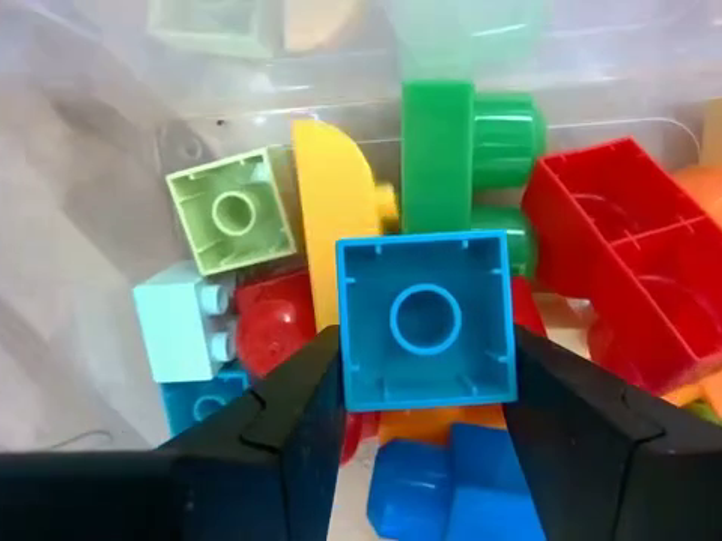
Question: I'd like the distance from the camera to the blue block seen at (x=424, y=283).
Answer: 9.6 cm

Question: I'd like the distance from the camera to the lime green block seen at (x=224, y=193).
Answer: 14.8 cm

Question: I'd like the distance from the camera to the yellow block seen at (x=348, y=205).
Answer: 13.2 cm

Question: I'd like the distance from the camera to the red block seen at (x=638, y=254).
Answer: 12.0 cm

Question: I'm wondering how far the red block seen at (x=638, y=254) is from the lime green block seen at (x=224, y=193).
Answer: 11.6 cm

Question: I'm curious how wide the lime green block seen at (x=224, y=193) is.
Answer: 3.0 cm

